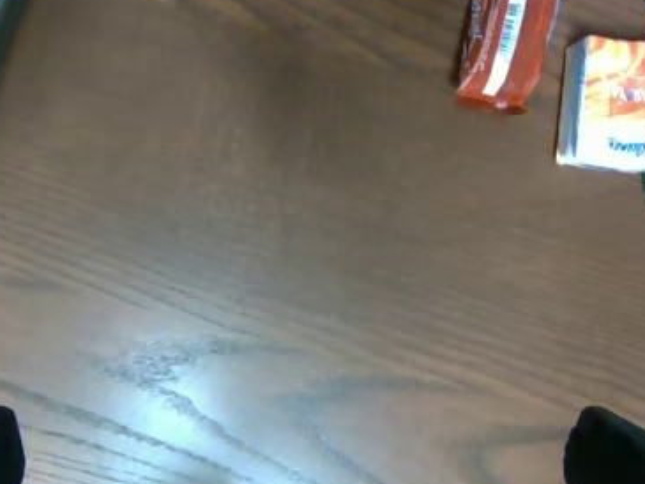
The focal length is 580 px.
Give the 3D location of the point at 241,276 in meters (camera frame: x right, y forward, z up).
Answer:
(-0.049, 0.342, -0.021)

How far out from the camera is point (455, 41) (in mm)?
356

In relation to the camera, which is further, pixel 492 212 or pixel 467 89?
pixel 492 212

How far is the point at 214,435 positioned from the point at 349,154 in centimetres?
18.7

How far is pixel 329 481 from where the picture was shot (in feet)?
1.153

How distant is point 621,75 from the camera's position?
33.3cm

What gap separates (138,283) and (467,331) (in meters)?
0.202

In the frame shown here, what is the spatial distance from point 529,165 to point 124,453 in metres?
0.303

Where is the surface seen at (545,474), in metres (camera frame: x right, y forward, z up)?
(0.141, 0.370, -0.147)

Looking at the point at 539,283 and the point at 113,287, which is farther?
the point at 539,283

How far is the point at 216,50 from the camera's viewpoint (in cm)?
33.7

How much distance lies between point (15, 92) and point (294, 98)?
163mm

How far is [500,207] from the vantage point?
14.31 inches

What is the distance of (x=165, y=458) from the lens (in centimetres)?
33.7

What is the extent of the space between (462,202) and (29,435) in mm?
294

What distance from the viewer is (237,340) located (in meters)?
0.342

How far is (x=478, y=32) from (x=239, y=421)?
26.9 cm

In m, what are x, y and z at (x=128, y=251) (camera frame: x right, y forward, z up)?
(-0.115, 0.332, -0.006)

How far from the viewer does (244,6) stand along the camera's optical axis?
0.339 metres

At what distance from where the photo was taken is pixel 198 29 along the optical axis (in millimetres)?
336

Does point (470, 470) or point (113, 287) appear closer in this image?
point (113, 287)
